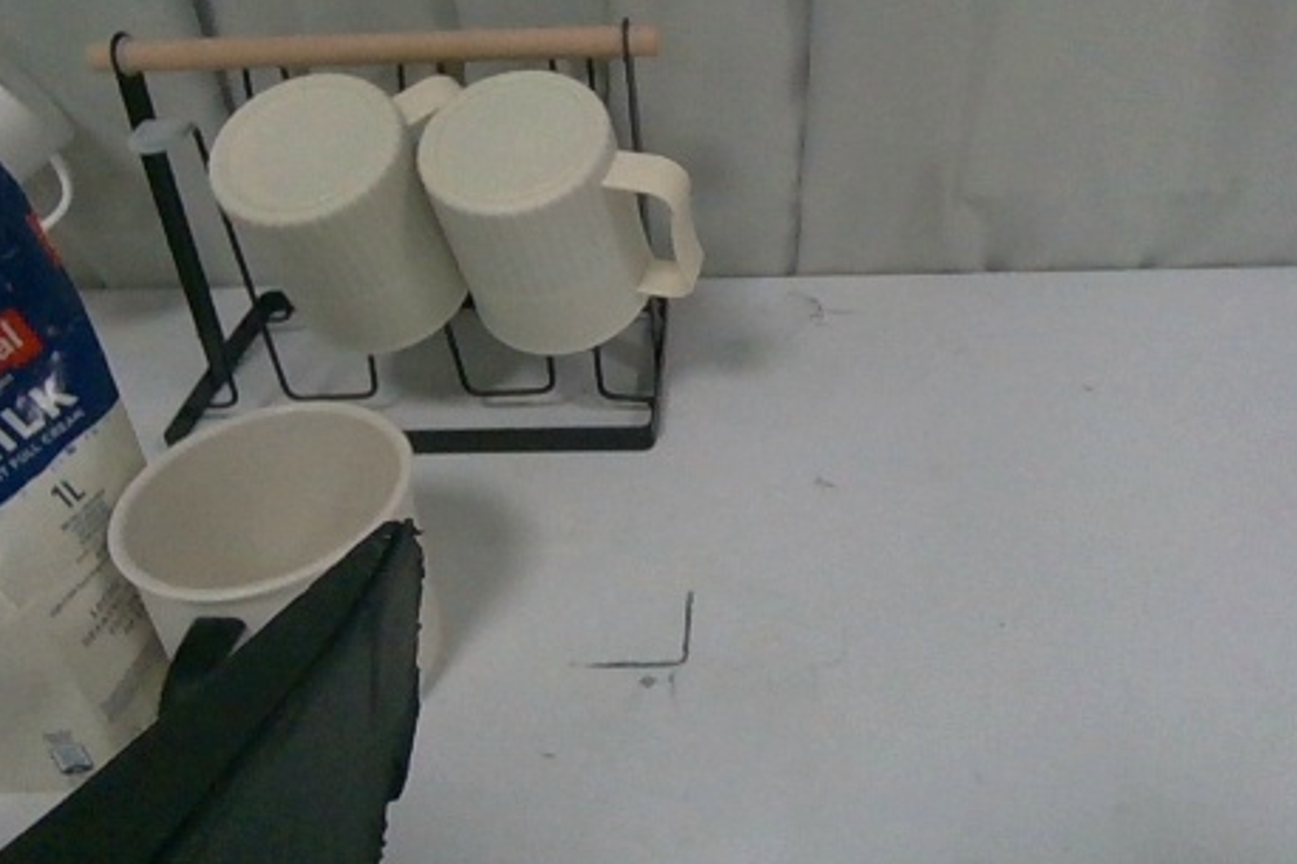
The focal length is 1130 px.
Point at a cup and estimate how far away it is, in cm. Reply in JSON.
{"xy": [530, 188], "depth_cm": 41.7}
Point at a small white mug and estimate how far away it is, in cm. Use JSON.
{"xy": [242, 514], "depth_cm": 41.0}
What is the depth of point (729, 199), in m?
0.601
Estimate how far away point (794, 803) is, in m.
0.362
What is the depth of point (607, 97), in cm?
49.9
